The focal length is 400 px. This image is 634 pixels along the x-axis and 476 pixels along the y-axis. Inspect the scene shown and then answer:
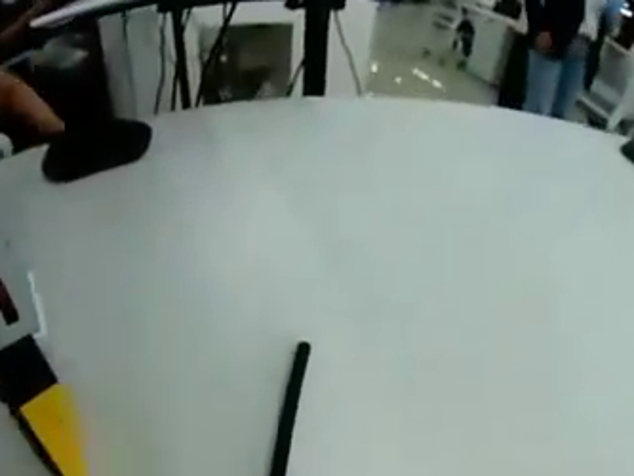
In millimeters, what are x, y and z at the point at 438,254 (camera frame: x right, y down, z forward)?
(80, 8, 259)

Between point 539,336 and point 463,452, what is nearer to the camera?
point 463,452

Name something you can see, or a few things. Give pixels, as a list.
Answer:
- cable [282,440]

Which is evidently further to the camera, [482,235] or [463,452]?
[482,235]

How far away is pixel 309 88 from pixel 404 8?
458.3 cm

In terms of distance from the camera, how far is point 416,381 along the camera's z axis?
183 mm

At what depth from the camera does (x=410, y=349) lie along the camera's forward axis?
0.198 meters

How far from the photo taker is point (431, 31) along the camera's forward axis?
3.777 meters

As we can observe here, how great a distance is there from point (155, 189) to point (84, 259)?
0.083m

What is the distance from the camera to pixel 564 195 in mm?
374

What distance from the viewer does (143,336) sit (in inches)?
7.30

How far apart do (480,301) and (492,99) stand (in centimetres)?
333.5

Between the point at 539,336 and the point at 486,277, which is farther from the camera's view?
the point at 486,277

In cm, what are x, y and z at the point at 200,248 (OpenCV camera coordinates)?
(-7.0, 0.5, 23.9)

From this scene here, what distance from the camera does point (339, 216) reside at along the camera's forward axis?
0.278 m

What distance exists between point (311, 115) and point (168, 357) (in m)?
0.308

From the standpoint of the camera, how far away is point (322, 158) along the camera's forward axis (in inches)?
13.31

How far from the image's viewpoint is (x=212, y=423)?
154mm
